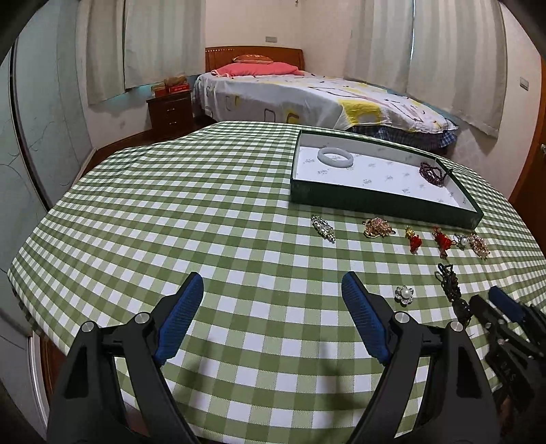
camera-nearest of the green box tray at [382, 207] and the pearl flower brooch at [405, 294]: pearl flower brooch
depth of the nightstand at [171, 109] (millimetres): 1729
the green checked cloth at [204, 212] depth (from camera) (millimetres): 258
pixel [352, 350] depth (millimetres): 135
